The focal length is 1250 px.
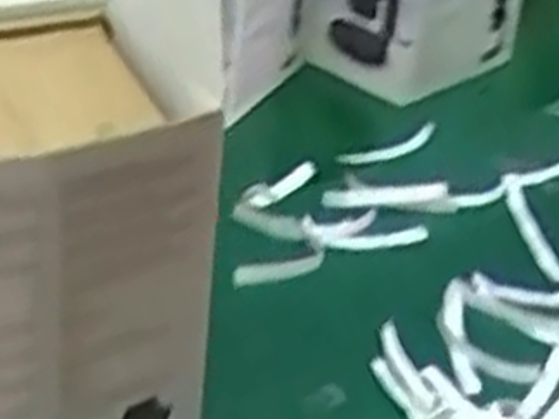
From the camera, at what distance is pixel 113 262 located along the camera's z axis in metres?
0.492

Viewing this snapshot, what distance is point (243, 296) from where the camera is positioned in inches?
31.04

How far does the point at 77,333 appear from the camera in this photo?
50.0cm

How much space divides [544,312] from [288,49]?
34.3cm

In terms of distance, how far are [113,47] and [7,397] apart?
16.6cm

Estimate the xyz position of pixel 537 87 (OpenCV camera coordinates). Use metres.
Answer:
(0.259, -0.123, 1.270)

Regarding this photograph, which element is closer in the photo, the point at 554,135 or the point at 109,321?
the point at 109,321

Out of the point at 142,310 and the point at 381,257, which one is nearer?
the point at 142,310

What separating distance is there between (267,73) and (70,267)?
555 millimetres

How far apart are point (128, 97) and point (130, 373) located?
0.142m

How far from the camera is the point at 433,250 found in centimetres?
86.1

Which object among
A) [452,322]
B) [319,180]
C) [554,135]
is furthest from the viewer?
[554,135]

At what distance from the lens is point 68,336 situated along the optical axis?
49.8 centimetres

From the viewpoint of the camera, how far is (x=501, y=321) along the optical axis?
77.2cm

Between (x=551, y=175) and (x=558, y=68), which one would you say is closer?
(x=551, y=175)

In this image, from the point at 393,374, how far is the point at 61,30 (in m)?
0.297

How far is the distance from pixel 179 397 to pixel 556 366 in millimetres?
270

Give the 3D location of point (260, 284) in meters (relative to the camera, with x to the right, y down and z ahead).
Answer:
(-0.012, 0.047, 0.793)

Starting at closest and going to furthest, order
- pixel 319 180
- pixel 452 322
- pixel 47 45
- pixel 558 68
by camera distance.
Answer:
pixel 47 45
pixel 452 322
pixel 319 180
pixel 558 68

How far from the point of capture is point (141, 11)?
572 mm

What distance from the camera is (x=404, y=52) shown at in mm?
996

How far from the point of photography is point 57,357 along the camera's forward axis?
50.1 centimetres

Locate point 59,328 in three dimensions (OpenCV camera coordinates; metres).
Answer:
(-0.087, 0.047, 0.493)
